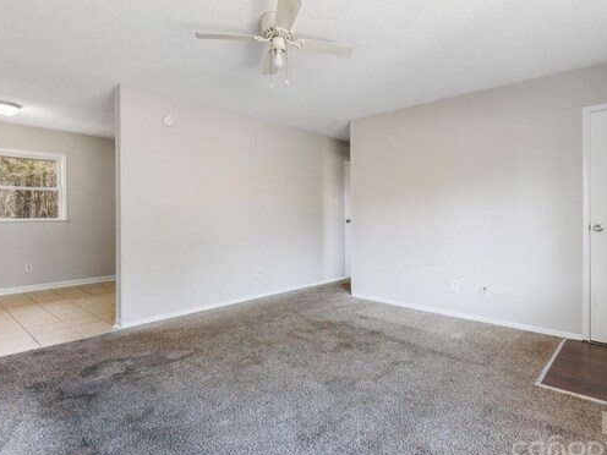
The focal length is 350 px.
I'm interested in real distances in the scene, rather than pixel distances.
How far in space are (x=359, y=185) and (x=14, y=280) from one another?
532 centimetres

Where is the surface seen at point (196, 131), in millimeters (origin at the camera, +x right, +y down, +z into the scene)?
(-1256, -1150, 4287)

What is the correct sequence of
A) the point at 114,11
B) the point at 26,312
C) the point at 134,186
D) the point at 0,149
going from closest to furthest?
the point at 114,11 < the point at 134,186 < the point at 26,312 < the point at 0,149

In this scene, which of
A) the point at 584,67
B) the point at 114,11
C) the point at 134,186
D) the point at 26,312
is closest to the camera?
the point at 114,11

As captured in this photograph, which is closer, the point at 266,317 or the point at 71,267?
the point at 266,317

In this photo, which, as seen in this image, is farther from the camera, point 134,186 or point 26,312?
point 26,312

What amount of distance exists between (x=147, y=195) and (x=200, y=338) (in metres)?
1.64

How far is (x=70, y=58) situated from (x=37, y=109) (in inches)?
85.6

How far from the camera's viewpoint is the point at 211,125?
14.5ft

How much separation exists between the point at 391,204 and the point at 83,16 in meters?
3.43

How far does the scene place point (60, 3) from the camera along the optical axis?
229 cm

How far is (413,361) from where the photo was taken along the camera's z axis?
8.71ft

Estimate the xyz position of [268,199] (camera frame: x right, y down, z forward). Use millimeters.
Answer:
(-475, -395, 5034)

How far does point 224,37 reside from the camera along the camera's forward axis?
224cm

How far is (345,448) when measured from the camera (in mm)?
1710

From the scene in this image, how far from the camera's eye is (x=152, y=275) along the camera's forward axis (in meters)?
3.96

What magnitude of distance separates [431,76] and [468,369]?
2.60 m

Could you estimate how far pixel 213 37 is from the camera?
2.24 m

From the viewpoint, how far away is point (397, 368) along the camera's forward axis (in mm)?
2543

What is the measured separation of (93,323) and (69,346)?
734 millimetres

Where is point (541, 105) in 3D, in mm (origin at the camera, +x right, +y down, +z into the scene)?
(2287, -1169, 3117)

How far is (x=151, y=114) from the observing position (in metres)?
3.91

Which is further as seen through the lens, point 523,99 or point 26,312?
point 26,312
